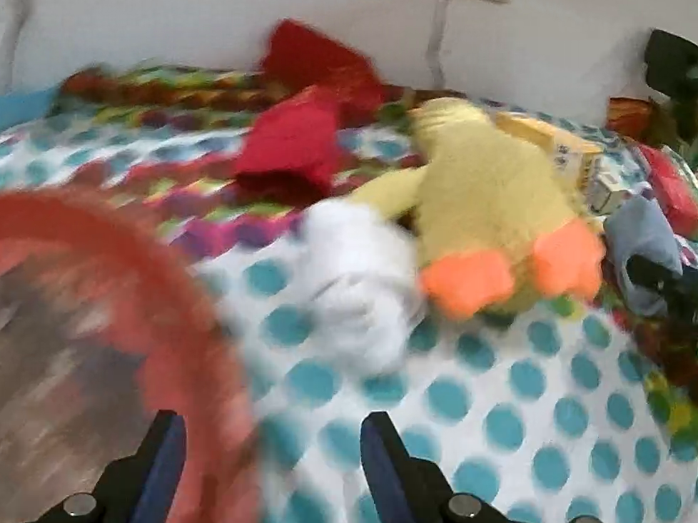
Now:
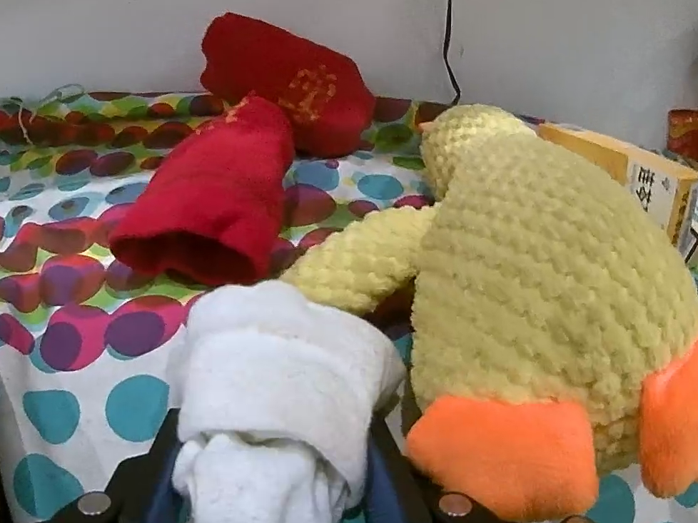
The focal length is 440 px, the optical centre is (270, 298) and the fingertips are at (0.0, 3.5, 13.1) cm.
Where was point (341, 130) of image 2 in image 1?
[363, 108]
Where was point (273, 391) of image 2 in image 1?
[359, 255]
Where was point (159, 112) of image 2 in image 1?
[222, 85]
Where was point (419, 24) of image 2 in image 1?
[418, 31]
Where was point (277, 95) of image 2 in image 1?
[322, 82]
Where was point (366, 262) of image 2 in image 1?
[391, 195]
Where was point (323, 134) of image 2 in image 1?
[351, 111]
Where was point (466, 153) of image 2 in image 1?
[442, 133]
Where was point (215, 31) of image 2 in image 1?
[276, 32]
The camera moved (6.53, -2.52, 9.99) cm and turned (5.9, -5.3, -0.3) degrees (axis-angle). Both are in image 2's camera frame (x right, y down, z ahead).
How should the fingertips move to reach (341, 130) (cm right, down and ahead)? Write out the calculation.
Same point in image 1: (363, 108)
Lens distortion: too large to triangulate
Depth by eye ≈ 21.8 cm
Right of the camera ≈ 3.7 cm
Down from the camera ≈ -8.9 cm
Offset = (right, down, depth) - fingertips = (3.7, -8.9, 21.8) - (0.0, 3.5, 13.1) = (3.7, -12.4, 8.7) cm
Between the fingers? no
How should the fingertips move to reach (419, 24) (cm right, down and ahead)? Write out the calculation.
Same point in image 1: (418, 31)
Lens distortion: too large to triangulate
Depth by eye ≈ 23.4 cm
Right of the camera ≈ 9.7 cm
Down from the camera ≈ -17.9 cm
Offset = (right, down, depth) - fingertips = (9.7, -17.9, 23.4) - (0.0, 3.5, 13.1) = (9.7, -21.4, 10.3) cm
Between the fingers? no
